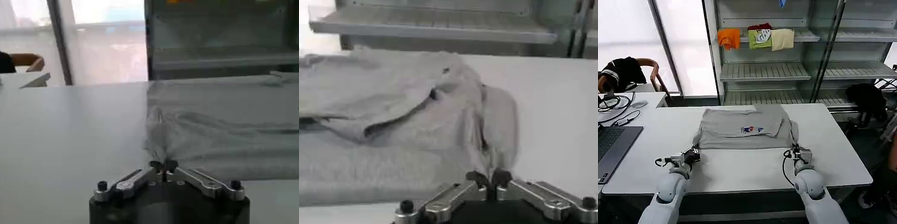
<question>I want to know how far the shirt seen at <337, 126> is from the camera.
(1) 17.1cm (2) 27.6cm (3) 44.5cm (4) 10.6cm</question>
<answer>(2)</answer>
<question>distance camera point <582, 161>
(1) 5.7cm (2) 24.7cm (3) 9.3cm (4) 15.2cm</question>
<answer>(2)</answer>
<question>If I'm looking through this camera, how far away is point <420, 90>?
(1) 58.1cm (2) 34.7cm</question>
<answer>(2)</answer>
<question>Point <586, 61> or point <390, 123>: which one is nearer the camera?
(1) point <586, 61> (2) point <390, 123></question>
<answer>(2)</answer>
